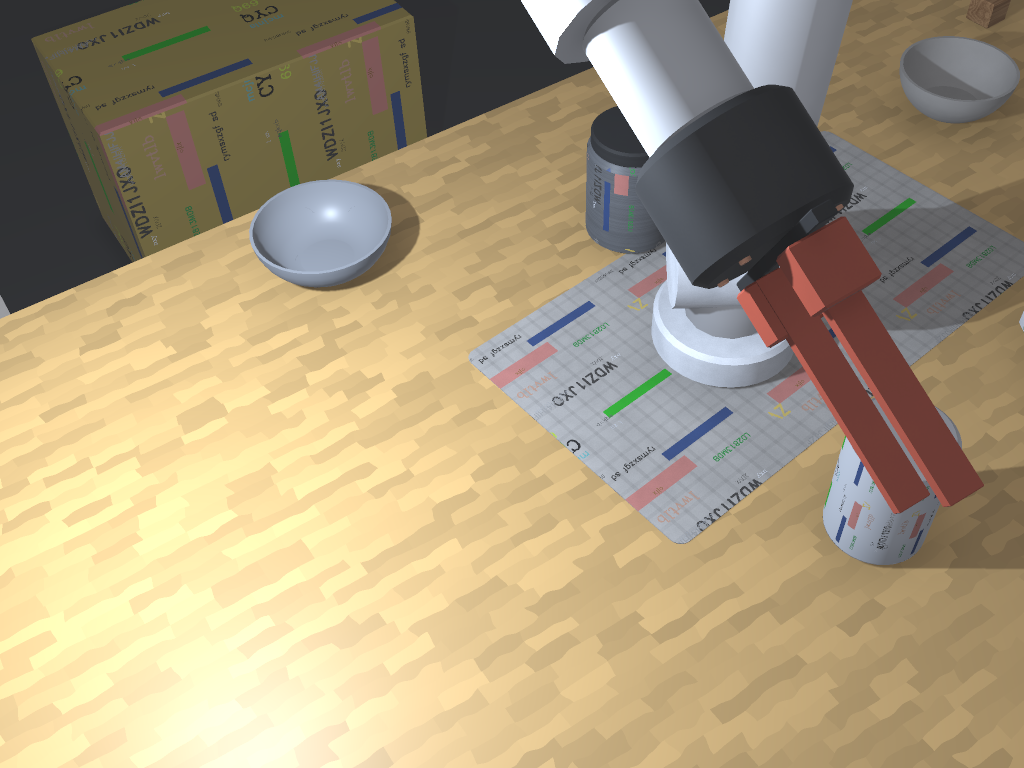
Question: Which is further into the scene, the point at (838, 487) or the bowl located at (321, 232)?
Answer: the bowl located at (321, 232)

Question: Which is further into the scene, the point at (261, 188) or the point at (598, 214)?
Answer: the point at (261, 188)

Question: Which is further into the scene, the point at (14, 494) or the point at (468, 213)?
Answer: the point at (468, 213)

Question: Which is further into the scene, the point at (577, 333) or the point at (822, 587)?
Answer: the point at (577, 333)

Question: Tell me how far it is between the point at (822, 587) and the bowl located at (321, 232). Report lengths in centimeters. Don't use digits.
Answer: fifty-six centimetres

